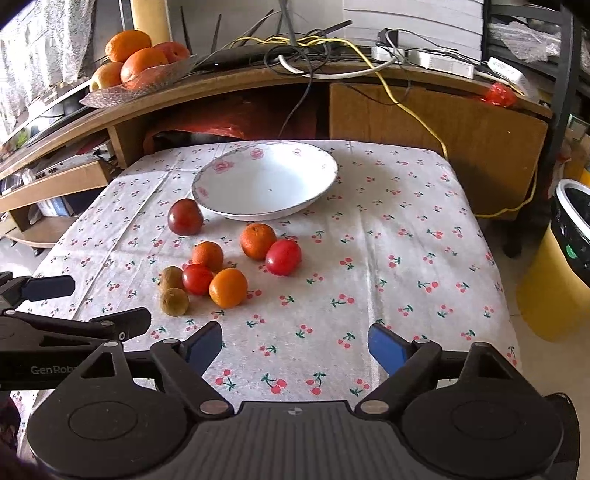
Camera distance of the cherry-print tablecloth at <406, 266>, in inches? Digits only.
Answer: 9.5
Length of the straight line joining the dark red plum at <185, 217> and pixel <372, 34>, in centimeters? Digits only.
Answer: 65.0
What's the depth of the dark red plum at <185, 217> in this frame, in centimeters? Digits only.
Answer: 28.0
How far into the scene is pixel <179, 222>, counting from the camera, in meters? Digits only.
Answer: 0.280
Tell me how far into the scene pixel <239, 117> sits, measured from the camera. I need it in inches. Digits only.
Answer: 17.8
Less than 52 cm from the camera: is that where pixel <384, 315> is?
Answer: Yes
